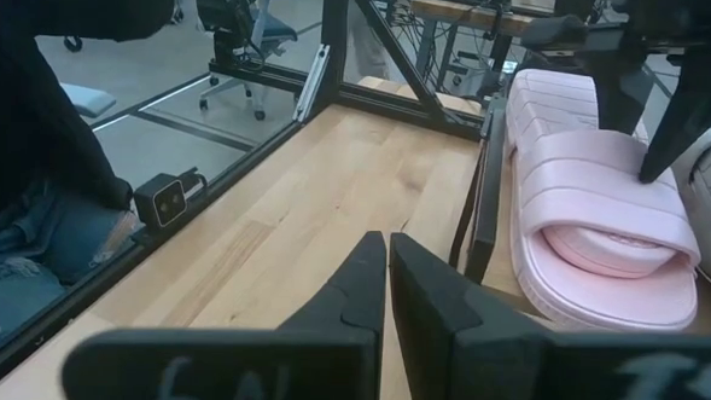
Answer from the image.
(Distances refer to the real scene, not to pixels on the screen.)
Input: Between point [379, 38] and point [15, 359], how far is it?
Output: 0.627 m
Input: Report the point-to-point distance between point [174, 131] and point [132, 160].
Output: 0.347 m
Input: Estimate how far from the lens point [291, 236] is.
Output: 0.454 m
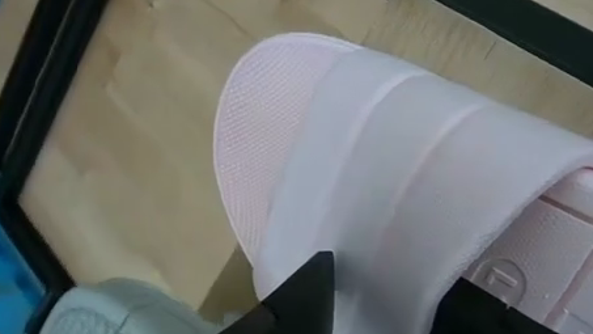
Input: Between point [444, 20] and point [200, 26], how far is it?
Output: 0.228 m
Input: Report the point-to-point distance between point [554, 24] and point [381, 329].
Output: 0.263 m
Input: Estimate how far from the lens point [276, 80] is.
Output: 0.132 m
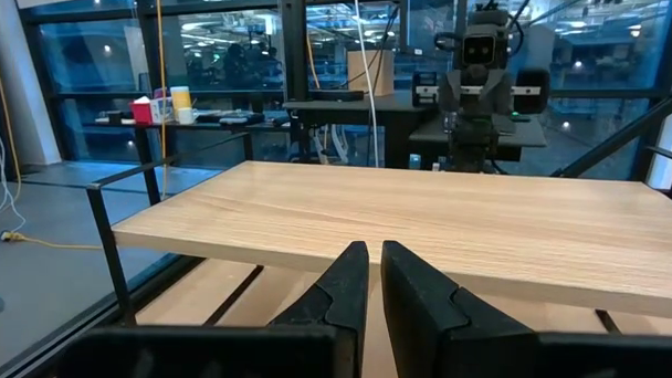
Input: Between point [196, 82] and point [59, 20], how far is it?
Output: 1.608 m
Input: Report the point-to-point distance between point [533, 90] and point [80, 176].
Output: 4.368 m
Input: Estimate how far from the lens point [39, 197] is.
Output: 3.187 m
